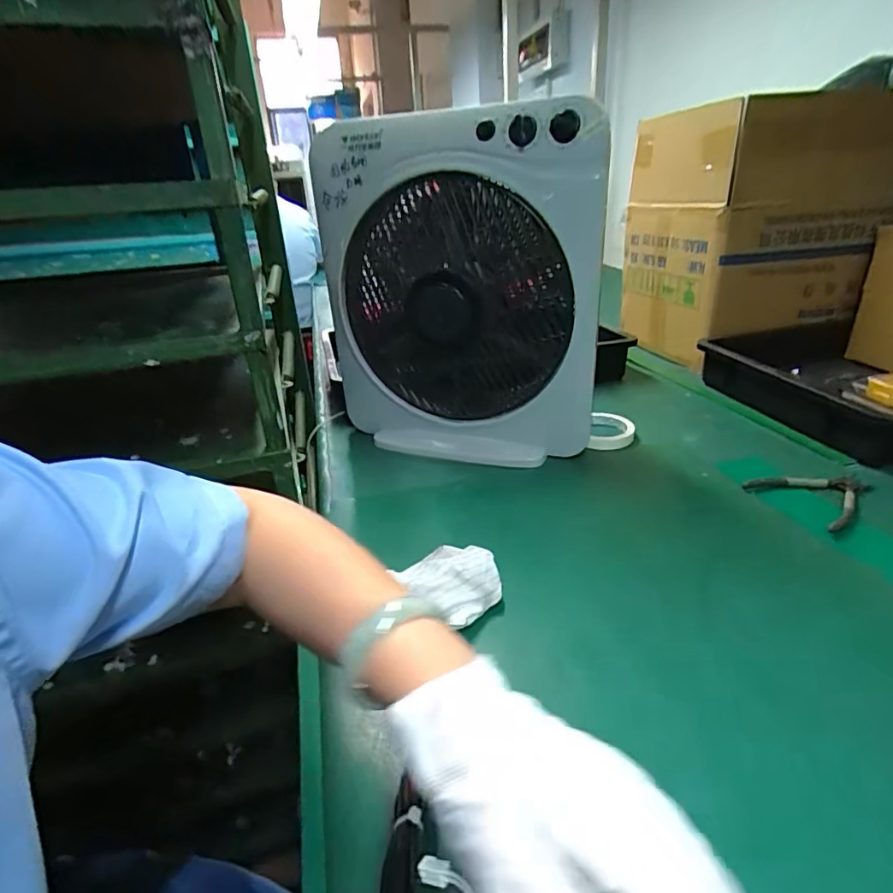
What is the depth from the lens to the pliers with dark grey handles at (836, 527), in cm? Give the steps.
Opposite edges: (748, 480), (846, 529)
Actual size across the view ≈ 12.9 cm
Size in the image = √((846 - 748)² + (529 - 480)²) = 110 px
Focal length ≈ 530 px
Distance = focal length · actual size / size in the image = 530 · 12.9 / 110 = 62.2 cm
